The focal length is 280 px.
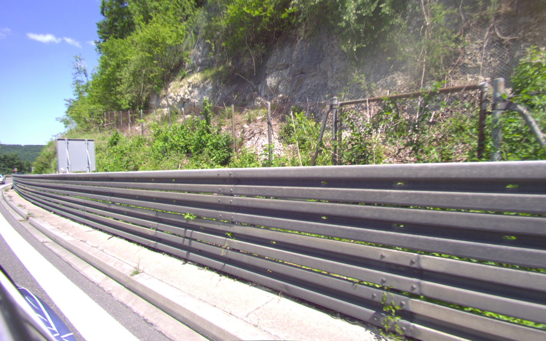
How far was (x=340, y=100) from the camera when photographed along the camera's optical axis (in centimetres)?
466

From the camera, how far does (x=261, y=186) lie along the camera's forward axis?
120 inches

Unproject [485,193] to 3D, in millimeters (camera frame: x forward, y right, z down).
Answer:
(1774, 1353, 145)

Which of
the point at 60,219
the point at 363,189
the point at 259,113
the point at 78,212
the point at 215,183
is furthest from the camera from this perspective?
the point at 259,113

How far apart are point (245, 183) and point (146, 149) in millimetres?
13152

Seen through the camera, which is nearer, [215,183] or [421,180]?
[421,180]

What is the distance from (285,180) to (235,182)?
0.69 m

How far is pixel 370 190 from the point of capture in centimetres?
225

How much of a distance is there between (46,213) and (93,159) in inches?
99.1

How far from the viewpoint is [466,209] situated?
213cm

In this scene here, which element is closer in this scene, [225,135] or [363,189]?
[363,189]

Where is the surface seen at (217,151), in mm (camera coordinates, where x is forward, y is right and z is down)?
(9324, -1667, -577)

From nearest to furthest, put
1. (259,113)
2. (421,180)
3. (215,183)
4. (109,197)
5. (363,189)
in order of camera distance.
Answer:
1. (421,180)
2. (363,189)
3. (215,183)
4. (109,197)
5. (259,113)

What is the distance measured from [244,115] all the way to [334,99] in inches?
420

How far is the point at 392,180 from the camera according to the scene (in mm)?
2210

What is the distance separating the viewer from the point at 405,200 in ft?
7.03

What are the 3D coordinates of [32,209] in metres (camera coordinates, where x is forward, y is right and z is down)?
(11.49, -9.56, 1.58)

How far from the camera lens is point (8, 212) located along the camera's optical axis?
460 inches

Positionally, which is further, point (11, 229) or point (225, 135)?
point (225, 135)

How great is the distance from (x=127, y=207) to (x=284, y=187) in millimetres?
6189

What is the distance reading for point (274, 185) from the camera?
2.89 metres

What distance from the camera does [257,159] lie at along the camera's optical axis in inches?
287

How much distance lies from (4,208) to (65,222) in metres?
8.17
